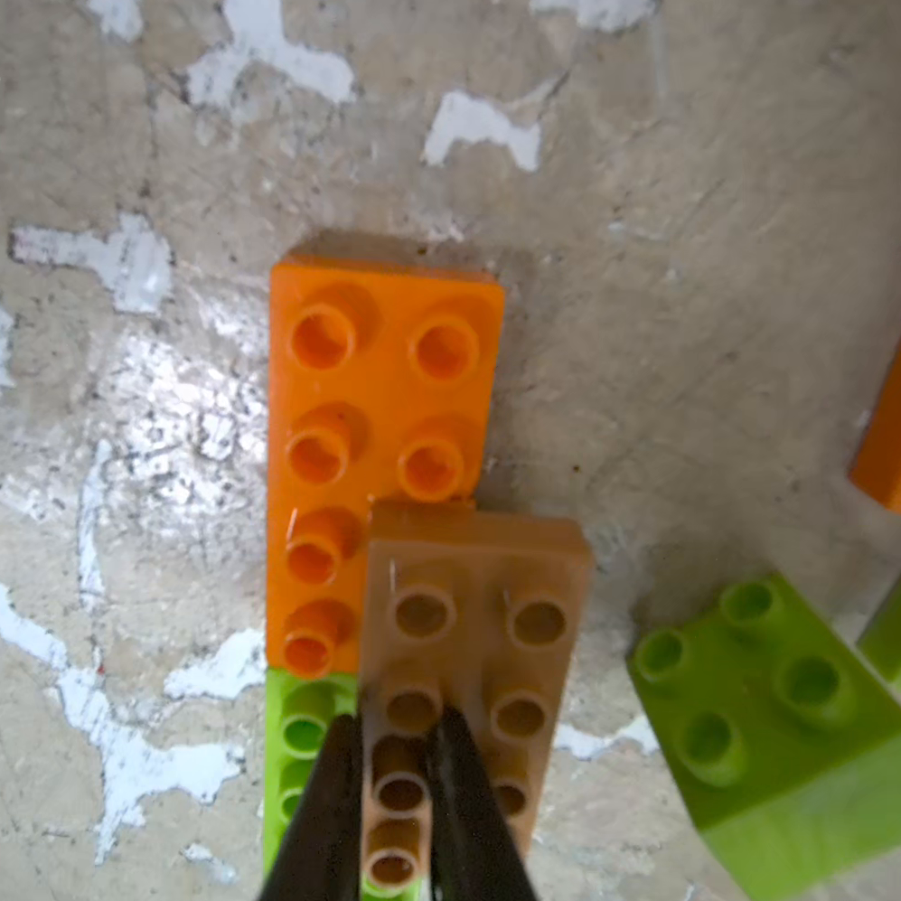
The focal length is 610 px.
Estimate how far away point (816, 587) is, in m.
0.109
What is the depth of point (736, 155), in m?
0.085
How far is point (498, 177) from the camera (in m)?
0.086
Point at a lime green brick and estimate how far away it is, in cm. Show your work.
Pixel: (807, 773)
Edges: (681, 795), (881, 683)
Span in pixels = sqrt((881 - 681)**2 + (795 - 683)**2) = 229 px
Physical span ~ 3.1 cm
Depth = focal length * physical span / span in pixels = 610 * 3.1 / 229 = 8.3 cm
